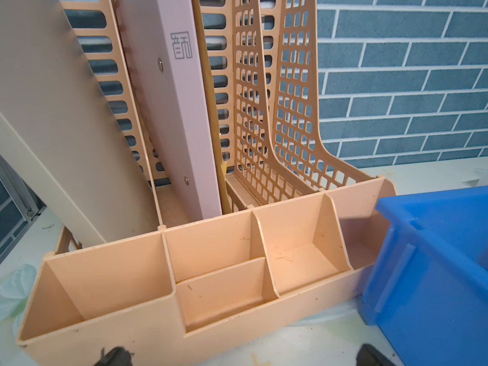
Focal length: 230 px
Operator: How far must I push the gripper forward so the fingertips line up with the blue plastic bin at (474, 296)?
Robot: about 3.5 centimeters
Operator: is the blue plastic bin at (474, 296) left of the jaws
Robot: no
